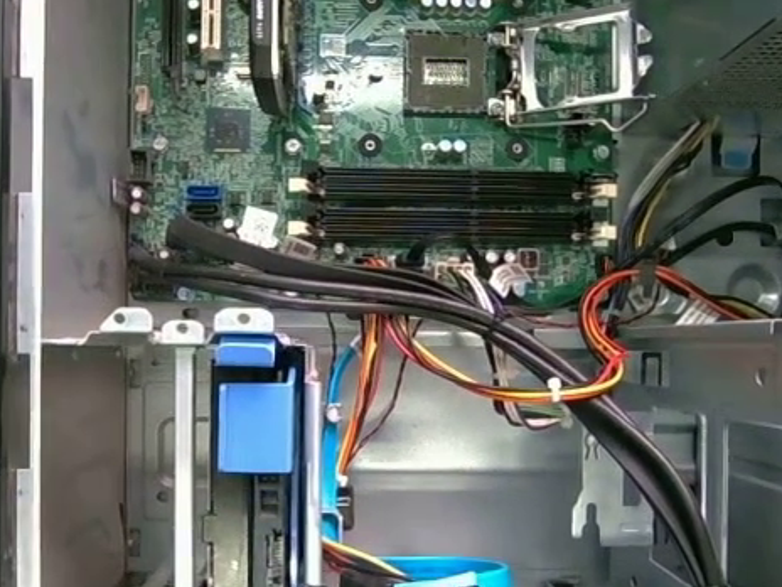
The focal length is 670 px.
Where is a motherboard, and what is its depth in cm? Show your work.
Position in the image: (324, 103)
Endpoints: (132, 122), (605, 122)
Size in pixels = 605 - 132 = 473 px
Real size ≈ 23.5 cm
Depth = focal length · real size / size in pixels = 670 · 23.5 / 473 = 33.3 cm
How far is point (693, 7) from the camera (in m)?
0.28
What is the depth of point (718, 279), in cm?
35.2
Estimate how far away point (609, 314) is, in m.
0.33
